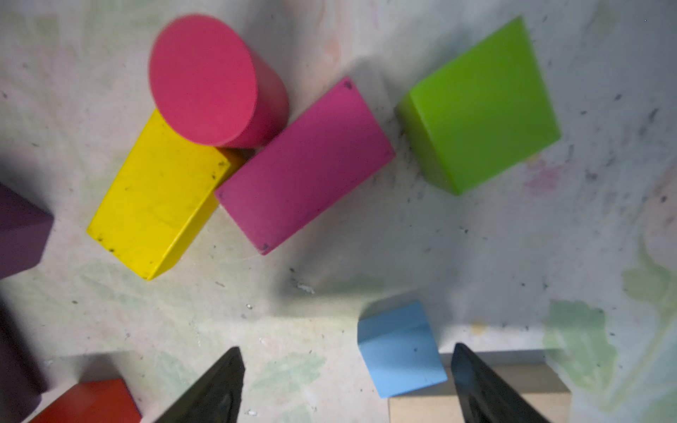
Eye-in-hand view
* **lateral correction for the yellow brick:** 0.07 metres left
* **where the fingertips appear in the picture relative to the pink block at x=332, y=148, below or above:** below
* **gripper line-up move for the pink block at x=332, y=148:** 0.00 metres left, 0.07 metres up
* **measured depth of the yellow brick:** 0.09 metres
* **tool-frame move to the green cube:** 0.03 metres right, 0.08 metres up, 0.00 metres forward
